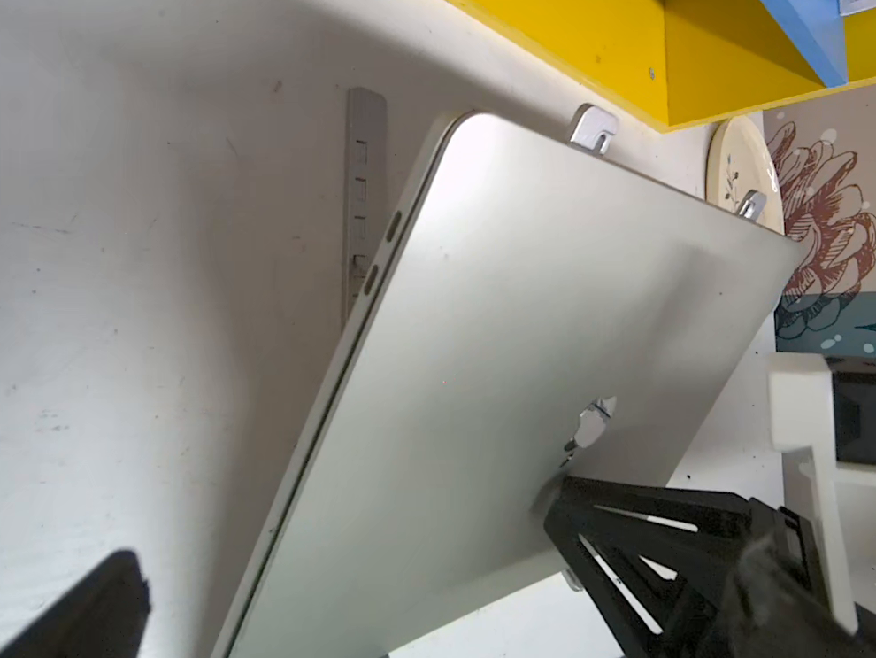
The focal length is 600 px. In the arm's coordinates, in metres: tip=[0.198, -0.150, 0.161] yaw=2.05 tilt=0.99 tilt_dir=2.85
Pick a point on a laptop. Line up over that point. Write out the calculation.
Laptop: at (563, 307)
Where the gripper would land: (108, 462)
Error right in the picture ≈ 0.107 m
Error up in the picture ≈ 0.048 m
Picture right, in the arm's axes = (cos(yaw), sin(yaw)) = (cos(2.05), sin(2.05)) = (-0.461, 0.887)
Picture up, in the arm's axes = (-sin(yaw), cos(yaw)) = (-0.887, -0.461)
Move = error right × picture right + error up × picture up = 0.107 × (-0.461, 0.887) + 0.048 × (-0.887, -0.461) = (-0.092, 0.073) m
Target = tip + move = (0.198, -0.150) + (-0.092, 0.073) = (0.106, -0.077) m
Distance to move = √((-0.092)² + 0.073²) = 0.117 m
Lined up before moving (within 0.02 m)? 0.117 ≥ 0.02, so no
